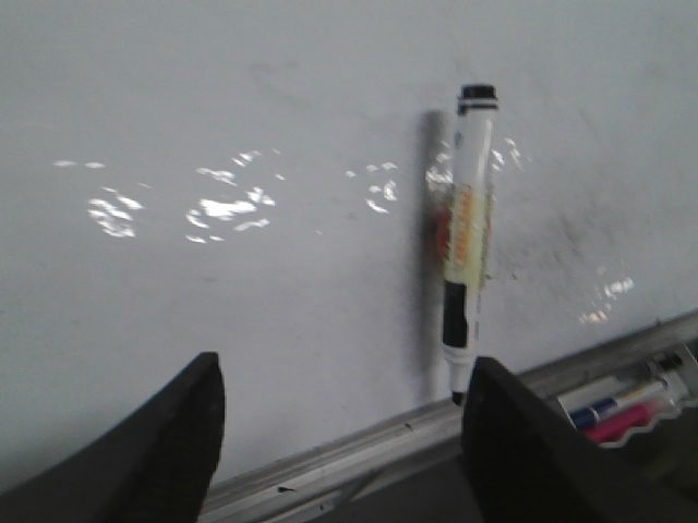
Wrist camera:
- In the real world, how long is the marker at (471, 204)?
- Looks like 13.6 cm.
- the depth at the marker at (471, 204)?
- 21.8 cm from the camera.
